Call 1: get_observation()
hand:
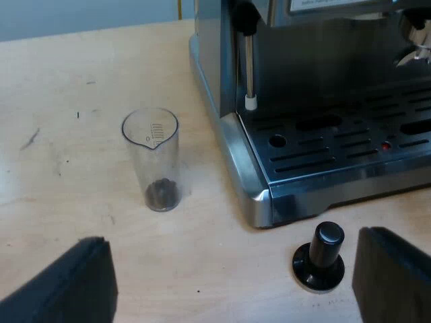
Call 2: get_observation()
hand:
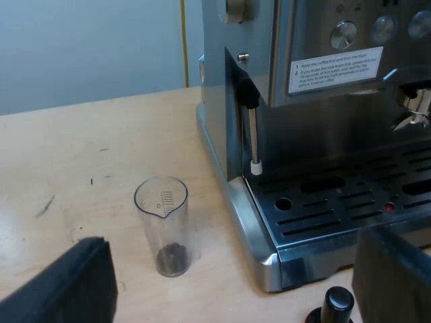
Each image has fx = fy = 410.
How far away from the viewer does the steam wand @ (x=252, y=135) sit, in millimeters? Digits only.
428
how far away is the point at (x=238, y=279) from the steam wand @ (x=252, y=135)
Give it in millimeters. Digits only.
159
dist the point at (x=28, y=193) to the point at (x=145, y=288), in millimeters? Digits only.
227
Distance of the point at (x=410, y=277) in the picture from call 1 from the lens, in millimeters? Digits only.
87
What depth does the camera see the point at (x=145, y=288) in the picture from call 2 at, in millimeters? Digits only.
443
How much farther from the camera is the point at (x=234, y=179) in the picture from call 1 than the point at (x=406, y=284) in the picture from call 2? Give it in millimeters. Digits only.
346
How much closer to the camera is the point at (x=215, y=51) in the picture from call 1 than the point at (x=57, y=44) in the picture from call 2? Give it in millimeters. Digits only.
681
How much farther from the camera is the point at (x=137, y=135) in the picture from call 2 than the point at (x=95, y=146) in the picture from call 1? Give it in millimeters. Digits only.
136
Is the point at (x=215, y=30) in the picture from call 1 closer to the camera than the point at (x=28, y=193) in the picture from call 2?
yes
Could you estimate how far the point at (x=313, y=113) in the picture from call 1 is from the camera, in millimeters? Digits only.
470
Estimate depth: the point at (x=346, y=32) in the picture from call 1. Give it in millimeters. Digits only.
433
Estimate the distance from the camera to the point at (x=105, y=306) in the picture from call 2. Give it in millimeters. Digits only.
112
